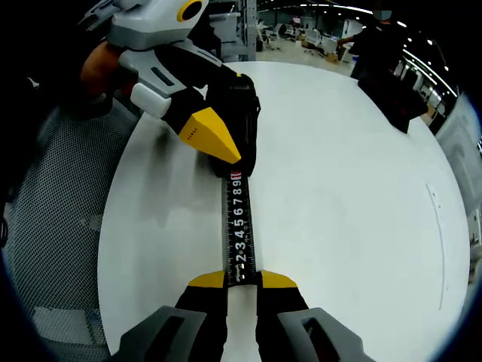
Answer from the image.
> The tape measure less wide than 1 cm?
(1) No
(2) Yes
1
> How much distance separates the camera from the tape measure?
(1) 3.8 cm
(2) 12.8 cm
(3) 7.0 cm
2
